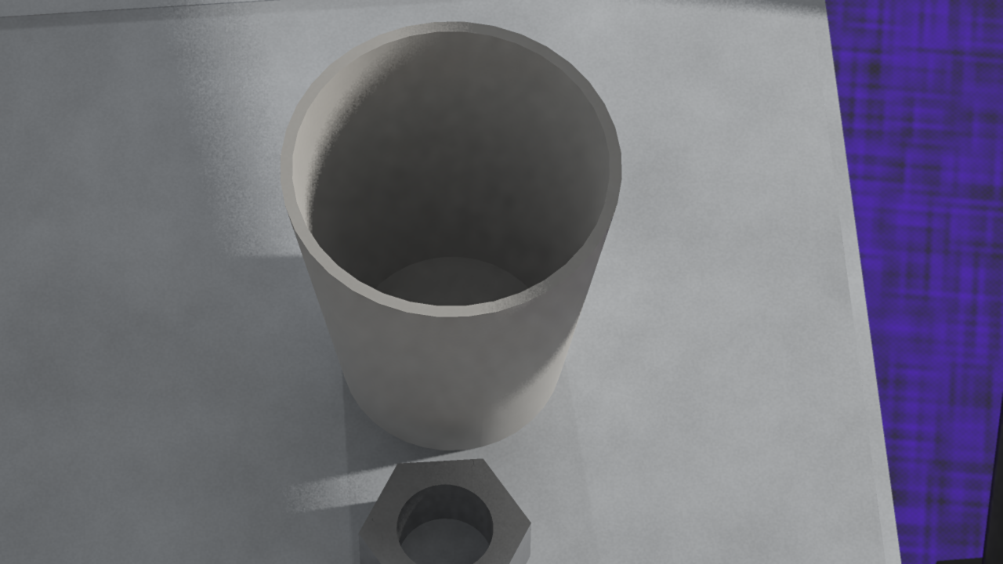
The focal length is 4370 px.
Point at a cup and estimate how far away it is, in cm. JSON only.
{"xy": [450, 219], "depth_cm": 116.4}
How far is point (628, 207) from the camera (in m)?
1.190
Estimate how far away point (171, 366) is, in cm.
116.6
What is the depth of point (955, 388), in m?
1.736
